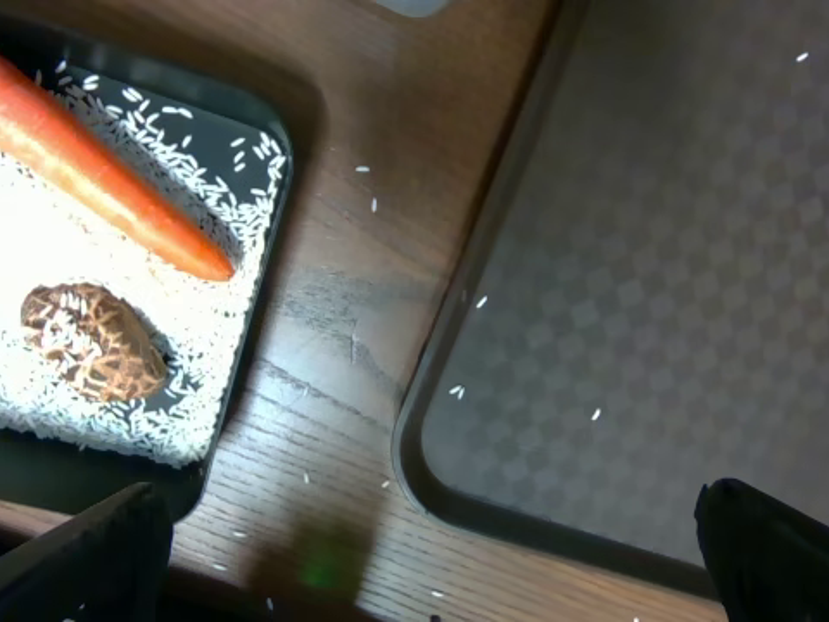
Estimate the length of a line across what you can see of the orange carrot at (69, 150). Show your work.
Physical span ~ 2.6 cm
Opposite edges: (49, 180), (85, 128)
Span in the image = sqrt((85 - 49)**2 + (180 - 128)**2) = 63 px
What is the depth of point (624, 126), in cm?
26.2
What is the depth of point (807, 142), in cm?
27.3
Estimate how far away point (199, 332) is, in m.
0.259
